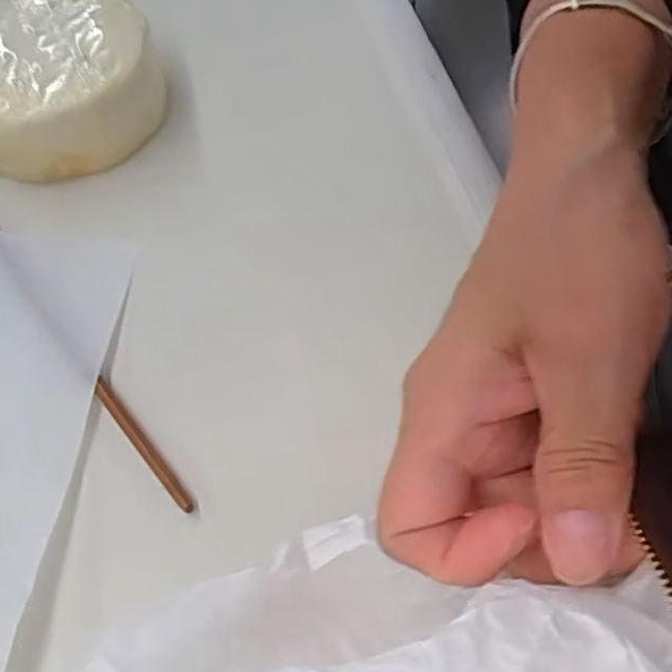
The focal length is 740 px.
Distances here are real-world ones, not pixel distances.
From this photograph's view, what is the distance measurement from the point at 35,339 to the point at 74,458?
0.056 m

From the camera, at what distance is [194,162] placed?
1.106 ft

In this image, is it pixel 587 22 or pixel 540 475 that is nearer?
pixel 540 475

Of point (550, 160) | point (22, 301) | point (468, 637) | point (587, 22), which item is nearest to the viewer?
point (468, 637)

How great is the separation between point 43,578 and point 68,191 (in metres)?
0.183

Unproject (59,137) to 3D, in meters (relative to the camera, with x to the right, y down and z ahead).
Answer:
(-0.122, -0.087, 0.328)

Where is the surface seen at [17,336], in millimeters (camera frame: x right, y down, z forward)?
(-125, 0, 289)

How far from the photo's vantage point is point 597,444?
166 millimetres

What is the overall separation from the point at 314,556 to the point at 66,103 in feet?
0.736

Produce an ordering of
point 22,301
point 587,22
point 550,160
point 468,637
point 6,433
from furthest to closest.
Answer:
point 22,301
point 6,433
point 587,22
point 550,160
point 468,637

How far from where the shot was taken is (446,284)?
30.8 centimetres

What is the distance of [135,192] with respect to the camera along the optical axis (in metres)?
0.331

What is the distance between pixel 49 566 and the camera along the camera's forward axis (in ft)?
0.771

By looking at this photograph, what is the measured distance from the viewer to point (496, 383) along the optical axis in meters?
0.177

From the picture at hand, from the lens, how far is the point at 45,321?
0.958 ft

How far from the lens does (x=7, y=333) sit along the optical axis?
29.0 cm

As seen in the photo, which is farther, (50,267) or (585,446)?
(50,267)

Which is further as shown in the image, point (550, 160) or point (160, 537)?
point (160, 537)

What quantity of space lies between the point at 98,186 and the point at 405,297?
0.492 ft

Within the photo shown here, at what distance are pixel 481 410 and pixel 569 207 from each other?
5.3 cm

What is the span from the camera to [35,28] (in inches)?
13.82

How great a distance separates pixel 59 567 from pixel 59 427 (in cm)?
5.4

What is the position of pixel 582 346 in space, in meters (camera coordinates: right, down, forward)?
(0.054, 0.002, 0.162)
